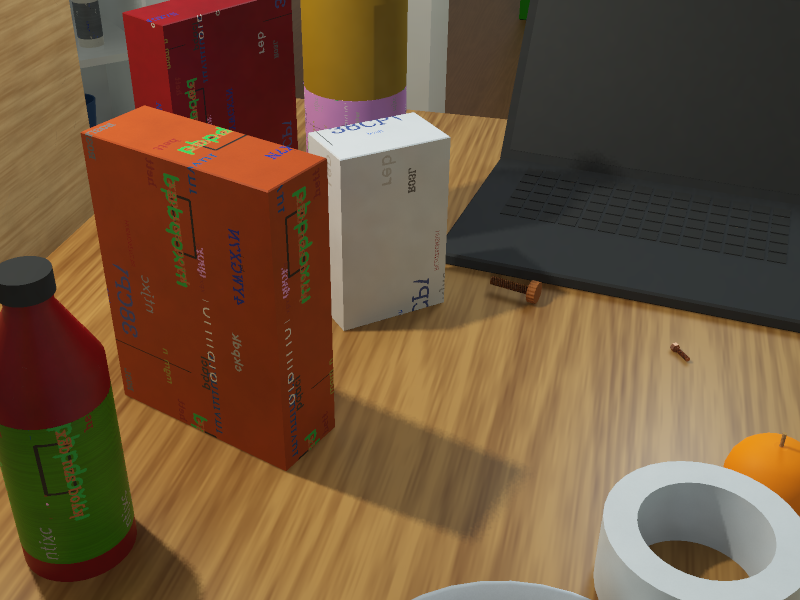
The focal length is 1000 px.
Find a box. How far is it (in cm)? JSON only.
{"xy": [217, 278], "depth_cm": 61.5}
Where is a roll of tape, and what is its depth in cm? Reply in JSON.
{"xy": [700, 518], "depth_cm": 60.6}
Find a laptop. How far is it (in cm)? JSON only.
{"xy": [651, 158], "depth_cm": 102.7}
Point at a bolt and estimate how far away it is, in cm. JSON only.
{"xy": [518, 287], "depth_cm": 84.8}
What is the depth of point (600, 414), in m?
0.723
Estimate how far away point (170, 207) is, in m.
0.609
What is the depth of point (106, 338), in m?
0.797
